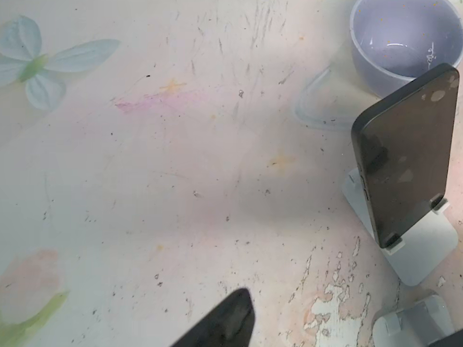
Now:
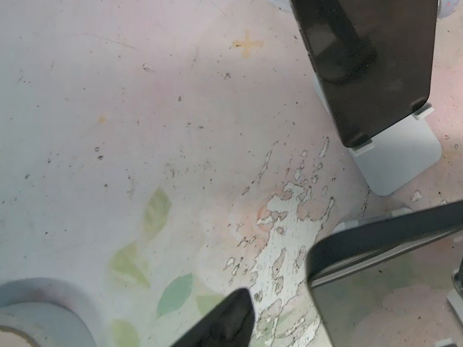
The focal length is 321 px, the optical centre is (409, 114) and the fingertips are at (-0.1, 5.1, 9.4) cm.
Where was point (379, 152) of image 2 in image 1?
[407, 247]
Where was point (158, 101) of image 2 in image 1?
[209, 223]
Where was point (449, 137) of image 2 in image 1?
[462, 222]
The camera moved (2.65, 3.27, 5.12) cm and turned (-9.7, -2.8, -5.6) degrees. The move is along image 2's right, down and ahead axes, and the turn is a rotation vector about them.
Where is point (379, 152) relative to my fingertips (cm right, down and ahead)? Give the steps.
Same point in image 1: (407, 247)
Lens distortion: small, but non-square pixels can throw off triangulation
Depth by eye ≈ 25.6 cm
Right of the camera ≈ -2.4 cm
Down from the camera ≈ 2.8 cm
Offset = (right, down, depth) − fingertips = (-2.4, 2.8, 25.6) − (-0.1, 5.1, 9.4) = (-2.3, -2.3, 16.2) cm
Between the fingers? no
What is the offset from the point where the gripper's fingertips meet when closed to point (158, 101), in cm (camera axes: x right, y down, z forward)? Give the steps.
Same point in image 1: (209, 223)
Lens distortion: small
Corrected for the turn = (209, 223) rotated by (9.7, 2.8, 5.6) degrees = (230, 145)
Shift in x = 230 − 158 = 72 px
Pixels from centre = 230 − 409 = -179 px
Depth = (focal length × move right − pixels from centre × move ahead) / shift = (321 × 2.65 − (-179) × 5.12) / 72 = (850.65 − (-916.48)) / 72 = 1767.13 / 72 = 24.5 cm
Right of the camera = (x − centre x) × depth / focal length = (158 − 409) × 24.5 / 321 = -19.2 cm
Down from the camera = (y − centre y) × depth / focal length = (101 − 114) × 24.5 / 321 = -1.0 cm
Offset = (right, down, depth) − fingertips = (-19.2, -1.0, 24.5) − (-0.1, 5.1, 9.4) = (-19.1, -6.1, 15.1) cm
Between the fingers? no
